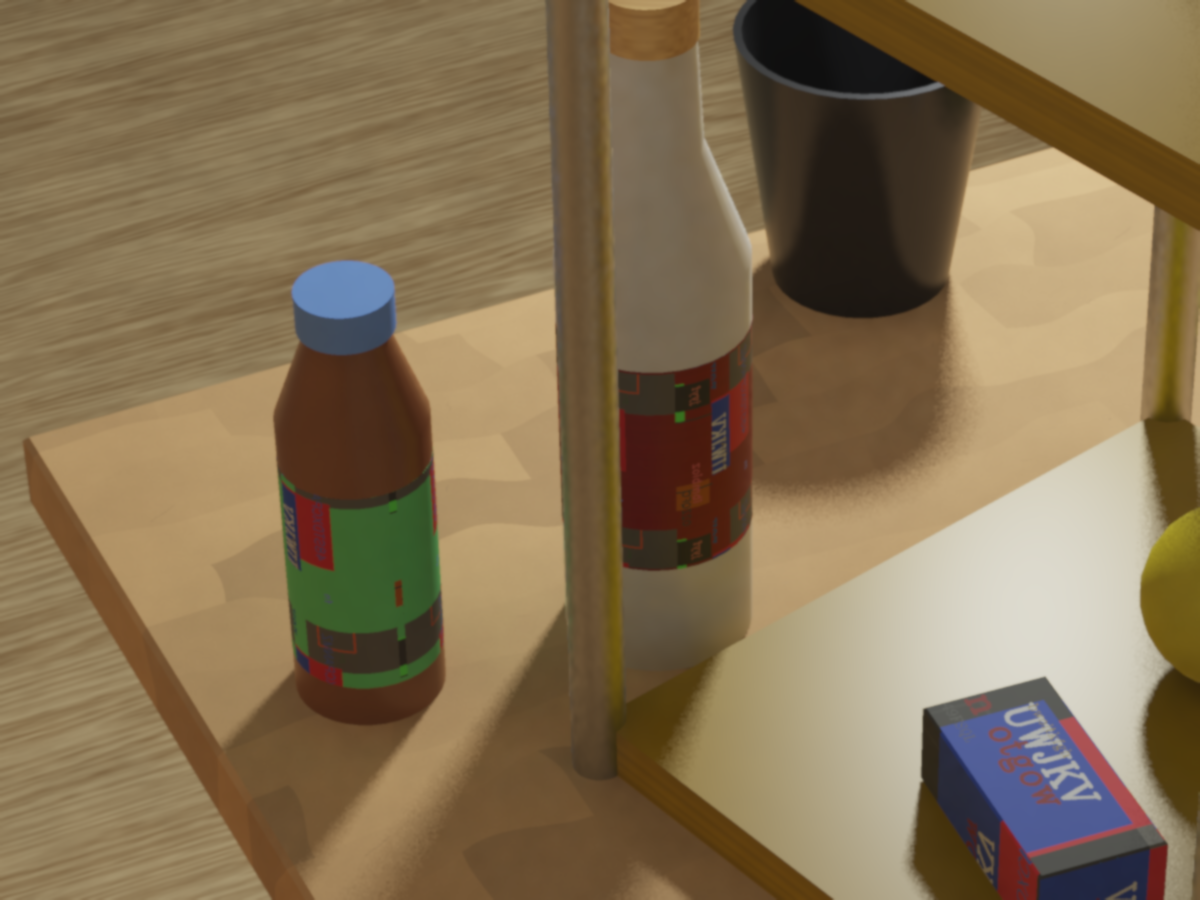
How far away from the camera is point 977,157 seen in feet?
8.86

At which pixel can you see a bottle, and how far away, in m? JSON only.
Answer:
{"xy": [358, 505], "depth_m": 1.251}

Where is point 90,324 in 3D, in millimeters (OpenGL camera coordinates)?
(-312, 77, -2570)

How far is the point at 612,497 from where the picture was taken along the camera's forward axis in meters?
1.22

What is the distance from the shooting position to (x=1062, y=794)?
1199 millimetres

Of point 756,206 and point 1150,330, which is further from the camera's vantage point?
point 756,206

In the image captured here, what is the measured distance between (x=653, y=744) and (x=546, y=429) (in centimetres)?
19.0

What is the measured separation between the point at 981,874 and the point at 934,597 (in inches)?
5.09

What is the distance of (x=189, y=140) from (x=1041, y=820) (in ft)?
5.33

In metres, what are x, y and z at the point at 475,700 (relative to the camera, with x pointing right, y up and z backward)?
(-0.039, -0.078, -1.311)

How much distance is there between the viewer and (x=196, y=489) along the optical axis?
1.40m

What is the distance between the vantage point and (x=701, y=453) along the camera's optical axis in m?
1.27

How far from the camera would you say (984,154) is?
270.2cm

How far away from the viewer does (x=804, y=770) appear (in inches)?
49.35

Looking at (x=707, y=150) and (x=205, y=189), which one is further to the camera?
(x=205, y=189)

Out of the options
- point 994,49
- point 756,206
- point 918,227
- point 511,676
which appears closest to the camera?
point 994,49

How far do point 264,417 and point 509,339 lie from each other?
0.09 meters

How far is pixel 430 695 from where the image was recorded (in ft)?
4.29
